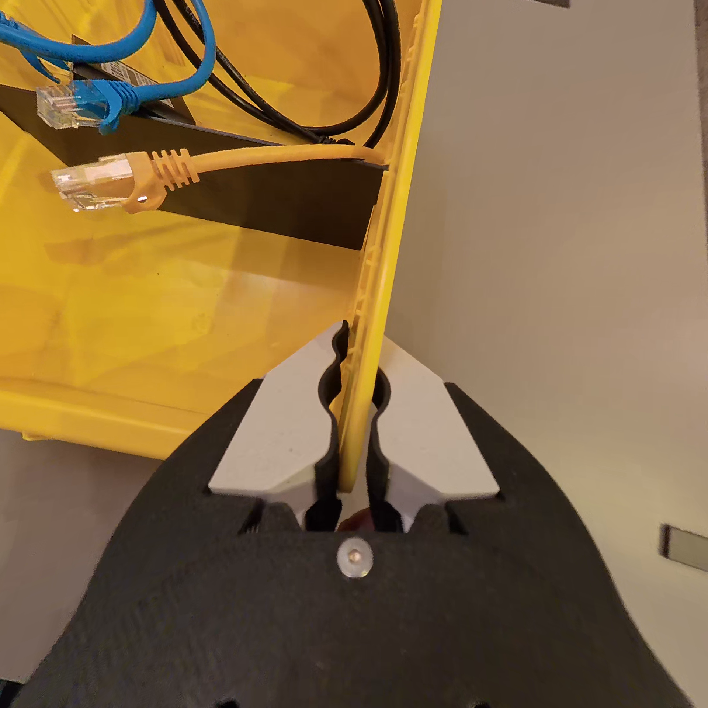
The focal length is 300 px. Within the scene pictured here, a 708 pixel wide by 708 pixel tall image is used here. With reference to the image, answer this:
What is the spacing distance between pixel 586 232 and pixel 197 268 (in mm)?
281

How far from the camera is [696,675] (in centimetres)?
16.9

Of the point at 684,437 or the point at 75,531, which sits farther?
the point at 684,437

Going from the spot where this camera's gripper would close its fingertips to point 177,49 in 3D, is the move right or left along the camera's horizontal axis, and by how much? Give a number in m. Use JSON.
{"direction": "left", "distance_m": 0.130}

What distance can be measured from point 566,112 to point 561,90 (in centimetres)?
2.2

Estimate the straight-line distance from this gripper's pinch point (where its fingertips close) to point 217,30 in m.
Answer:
0.235

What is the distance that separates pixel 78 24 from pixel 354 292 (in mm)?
213

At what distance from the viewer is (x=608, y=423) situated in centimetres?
19.5

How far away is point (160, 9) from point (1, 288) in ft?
0.553

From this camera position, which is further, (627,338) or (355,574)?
(627,338)

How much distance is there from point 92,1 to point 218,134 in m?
0.135

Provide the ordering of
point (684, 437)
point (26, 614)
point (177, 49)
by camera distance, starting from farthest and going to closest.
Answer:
1. point (177, 49)
2. point (684, 437)
3. point (26, 614)

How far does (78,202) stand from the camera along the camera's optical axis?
0.119 meters

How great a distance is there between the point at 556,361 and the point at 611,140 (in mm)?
198

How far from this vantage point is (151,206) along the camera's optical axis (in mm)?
127

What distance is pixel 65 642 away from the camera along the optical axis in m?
0.043

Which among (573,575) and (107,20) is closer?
(573,575)

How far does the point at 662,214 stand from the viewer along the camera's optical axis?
23.0 cm

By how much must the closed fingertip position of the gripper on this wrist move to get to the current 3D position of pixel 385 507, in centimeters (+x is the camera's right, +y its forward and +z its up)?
(1.8, 1.8, -10.3)

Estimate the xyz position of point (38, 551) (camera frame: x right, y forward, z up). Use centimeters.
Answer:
(-17.7, 16.7, -11.1)

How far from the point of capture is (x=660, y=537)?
0.183 m

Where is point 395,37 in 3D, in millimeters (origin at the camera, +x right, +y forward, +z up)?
(20, 141, 150)

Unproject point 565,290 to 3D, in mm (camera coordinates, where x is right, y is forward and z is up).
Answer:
(152, 213, 46)

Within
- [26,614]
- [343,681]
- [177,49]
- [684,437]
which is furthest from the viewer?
[177,49]

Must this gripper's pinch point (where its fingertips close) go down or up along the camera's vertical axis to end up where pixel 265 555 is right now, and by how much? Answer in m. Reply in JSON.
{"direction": "down", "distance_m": 0.049}

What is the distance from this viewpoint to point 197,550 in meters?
0.053

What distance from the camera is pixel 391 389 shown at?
0.092 meters
